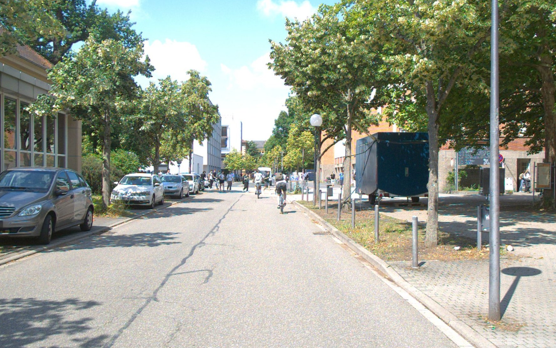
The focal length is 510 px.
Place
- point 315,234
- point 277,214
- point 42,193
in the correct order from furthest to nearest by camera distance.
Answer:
point 277,214 → point 315,234 → point 42,193

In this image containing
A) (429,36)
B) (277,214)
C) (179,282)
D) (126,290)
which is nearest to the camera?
(126,290)

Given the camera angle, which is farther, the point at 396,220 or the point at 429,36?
the point at 396,220

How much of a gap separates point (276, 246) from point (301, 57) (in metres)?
9.28

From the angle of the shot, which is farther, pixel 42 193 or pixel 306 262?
pixel 42 193

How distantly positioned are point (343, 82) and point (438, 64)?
30.7ft

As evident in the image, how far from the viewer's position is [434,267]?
8.00 metres

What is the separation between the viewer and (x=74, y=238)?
12.0 m

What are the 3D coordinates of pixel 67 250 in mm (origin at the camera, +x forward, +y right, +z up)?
(10275, -4286, -1479)

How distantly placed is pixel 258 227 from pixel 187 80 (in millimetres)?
28231

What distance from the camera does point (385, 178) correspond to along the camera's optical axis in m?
21.3

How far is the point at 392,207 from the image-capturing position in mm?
21065

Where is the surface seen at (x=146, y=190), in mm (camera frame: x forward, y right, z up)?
(21720, -5654, -661)

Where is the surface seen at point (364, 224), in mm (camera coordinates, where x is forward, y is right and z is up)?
(14048, 2394, -1328)

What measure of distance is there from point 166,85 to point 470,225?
1872cm

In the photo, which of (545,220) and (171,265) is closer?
(171,265)

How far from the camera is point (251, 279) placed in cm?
733

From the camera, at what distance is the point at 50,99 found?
54.5ft

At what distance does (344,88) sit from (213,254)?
1083 cm

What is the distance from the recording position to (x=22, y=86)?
58.4ft

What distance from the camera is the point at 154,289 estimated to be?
6644 mm

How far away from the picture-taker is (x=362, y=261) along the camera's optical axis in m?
9.13

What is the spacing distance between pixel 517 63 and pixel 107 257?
15.0 metres
